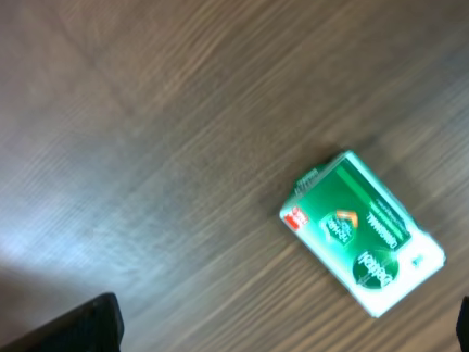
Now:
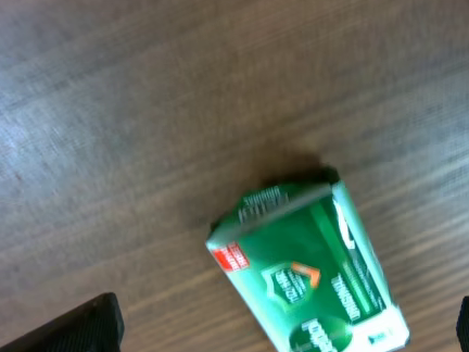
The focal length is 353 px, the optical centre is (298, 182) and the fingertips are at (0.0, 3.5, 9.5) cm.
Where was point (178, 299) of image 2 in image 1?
[274, 273]
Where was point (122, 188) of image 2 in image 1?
[223, 200]
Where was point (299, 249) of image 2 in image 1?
[337, 200]
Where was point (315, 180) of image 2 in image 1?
[335, 155]
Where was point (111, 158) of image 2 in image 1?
[212, 184]
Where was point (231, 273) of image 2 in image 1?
[299, 230]
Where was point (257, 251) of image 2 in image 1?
[311, 208]
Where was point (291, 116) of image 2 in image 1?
[312, 125]
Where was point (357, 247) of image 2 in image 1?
[376, 190]
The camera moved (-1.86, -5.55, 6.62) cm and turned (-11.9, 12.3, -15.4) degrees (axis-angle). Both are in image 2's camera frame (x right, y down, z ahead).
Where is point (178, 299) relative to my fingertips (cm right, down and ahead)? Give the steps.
In image 1: (274, 273)
Lens distortion: small
Corrected for the turn = (274, 273) rotated by (11.9, -12.3, 15.4) degrees = (184, 181)
Parallax in y = 181 - 299 = -118 px
Pixels from centre = 181 - 182 = -1 px
Depth = (focal length × move down - pixels from centre × move ahead) / parallax = (353 × (-5.55) - (-1) × 6.62) / (-118) = (-1959.15 - (-6.62)) / (-118) = -1952.53 / (-118) = 16.5 cm
Right of the camera = (x - centre x) × depth / focal length = (178 - 298) × 16.5 / 353 = -5.6 cm
Down from the camera = (y - centre y) × depth / focal length = (299 - 182) × 16.5 / 353 = 5.5 cm
Offset = (right, down, depth) - fingertips = (-5.6, 5.5, 16.5) - (0.0, 3.5, 9.5) = (-5.6, 2.0, 7.0) cm
If I closed now, would that point be between the fingertips? no
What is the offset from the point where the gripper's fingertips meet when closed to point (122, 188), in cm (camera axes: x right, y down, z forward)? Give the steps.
In image 1: (223, 200)
Lens distortion: small
Corrected for the turn = (223, 200) rotated by (11.9, -12.3, 15.4) degrees = (145, 92)
Parallax in y = 92 - 188 = -96 px
Pixels from centre = 92 - 182 = -90 px
Depth = (focal length × move down - pixels from centre × move ahead) / parallax = (353 × (-5.55) - (-90) × 6.62) / (-96) = (-1959.15 - (-595.8)) / (-96) = -1363.35 / (-96) = 14.2 cm
Right of the camera = (x - centre x) × depth / focal length = (122 - 298) × 14.2 / 353 = -7.1 cm
Down from the camera = (y - centre y) × depth / focal length = (188 - 182) × 14.2 / 353 = 0.2 cm
Offset = (right, down, depth) - fingertips = (-7.1, 0.2, 14.2) - (0.0, 3.5, 9.5) = (-7.1, -3.3, 4.7) cm
If I closed now, would that point be between the fingertips? no
